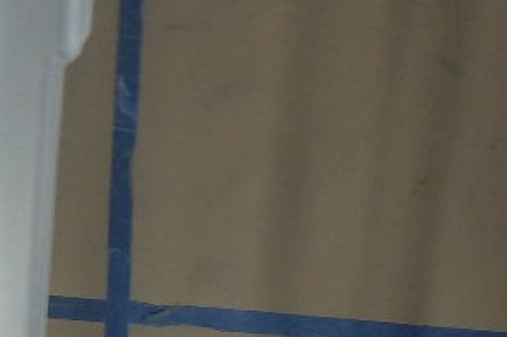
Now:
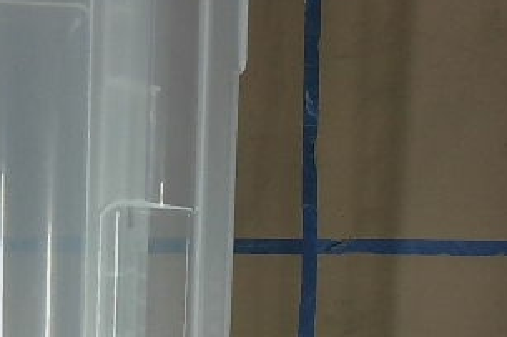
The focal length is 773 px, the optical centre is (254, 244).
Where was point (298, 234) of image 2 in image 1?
[100, 293]
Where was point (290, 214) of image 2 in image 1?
[88, 262]
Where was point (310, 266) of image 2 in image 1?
out of view
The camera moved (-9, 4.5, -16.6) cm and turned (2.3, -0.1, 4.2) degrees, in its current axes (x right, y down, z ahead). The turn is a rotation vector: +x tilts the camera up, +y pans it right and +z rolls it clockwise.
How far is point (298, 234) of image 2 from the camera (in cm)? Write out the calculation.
Same point in image 1: (100, 293)
Lens distortion: small
With the camera's turn undone = (100, 293) rotated by (-2.3, 0.1, -4.2) degrees = (106, 335)
Disparity in x = 106 - 298 = -192 px
Pixels from centre = 106 - 254 = -148 px
Depth = (focal length * move right - pixels from centre * move ahead) / disparity = (773 * (-9) - (-148) * (-16.6)) / (-192) = (-6957 - 2456.8) / (-192) = -9413.8 / (-192) = 49.0 cm
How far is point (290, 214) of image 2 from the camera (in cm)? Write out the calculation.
Same point in image 1: (88, 262)
Lens distortion: small
With the camera's turn undone = (88, 262) rotated by (-2.3, 0.1, -4.2) degrees = (92, 305)
Disparity in x = 92 - 290 = -198 px
Pixels from centre = 92 - 254 = -162 px
Depth = (focal length * move right - pixels from centre * move ahead) / disparity = (773 * (-9) - (-162) * (-16.6)) / (-198) = (-6957 - 2689.2) / (-198) = -9646.2 / (-198) = 48.7 cm
